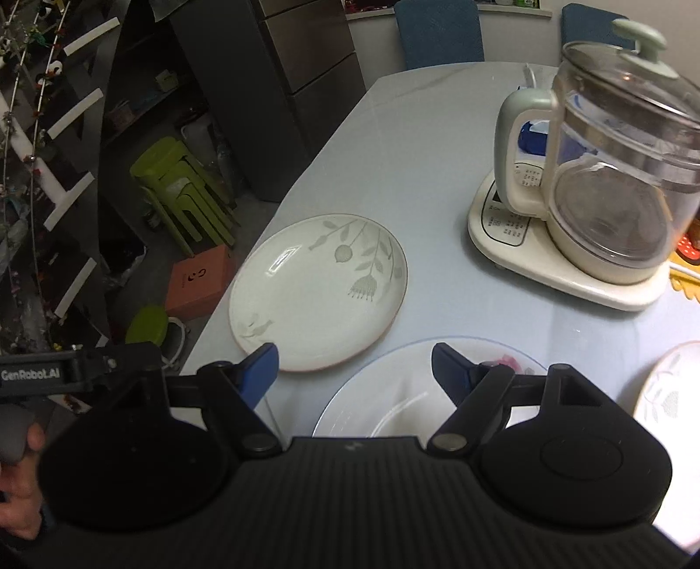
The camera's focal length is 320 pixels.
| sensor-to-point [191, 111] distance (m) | 2.01 |
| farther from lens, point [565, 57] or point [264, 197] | point [264, 197] |
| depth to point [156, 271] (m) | 1.66 |
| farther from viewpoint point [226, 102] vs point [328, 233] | point [226, 102] |
